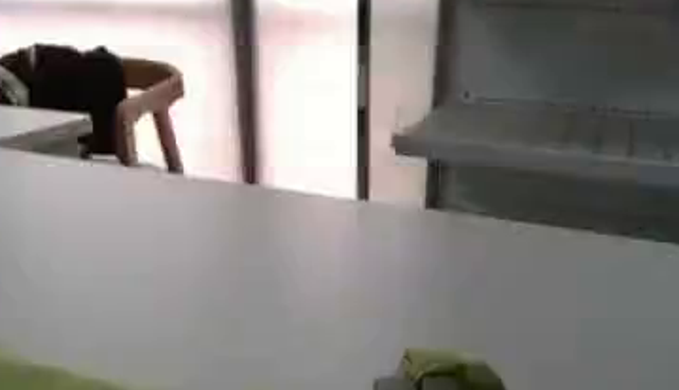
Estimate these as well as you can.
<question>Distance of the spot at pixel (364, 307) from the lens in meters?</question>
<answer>0.41</answer>
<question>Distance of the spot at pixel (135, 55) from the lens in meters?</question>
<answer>2.18</answer>
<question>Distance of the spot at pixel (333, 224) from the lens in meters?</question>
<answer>0.56</answer>
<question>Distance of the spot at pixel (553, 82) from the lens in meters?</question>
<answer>1.38</answer>
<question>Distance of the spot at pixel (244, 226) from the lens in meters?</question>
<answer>0.56</answer>
